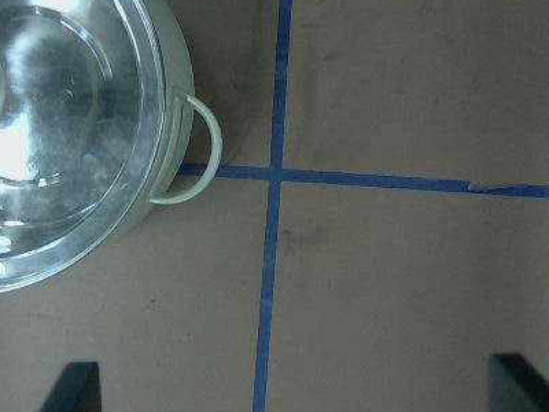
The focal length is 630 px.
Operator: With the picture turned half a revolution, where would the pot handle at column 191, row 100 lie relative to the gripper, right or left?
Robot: right
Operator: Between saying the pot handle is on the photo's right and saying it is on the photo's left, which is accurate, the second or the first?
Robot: the second
